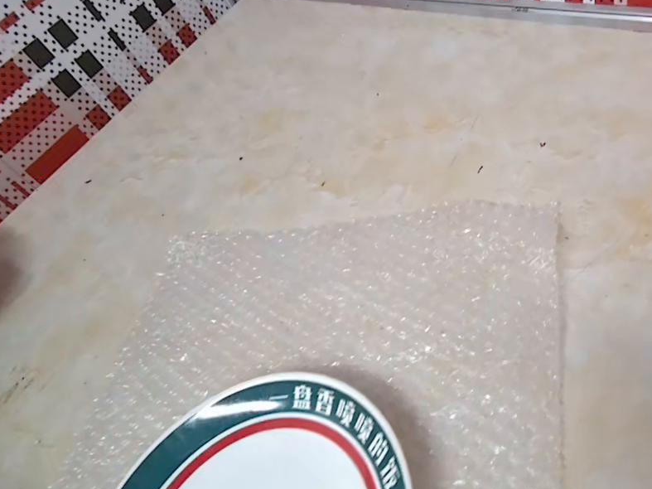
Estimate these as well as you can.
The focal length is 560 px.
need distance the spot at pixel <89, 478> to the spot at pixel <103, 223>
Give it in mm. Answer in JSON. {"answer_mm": 243}
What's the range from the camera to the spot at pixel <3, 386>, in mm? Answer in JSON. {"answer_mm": 490}
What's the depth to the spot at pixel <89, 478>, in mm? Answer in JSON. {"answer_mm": 393}
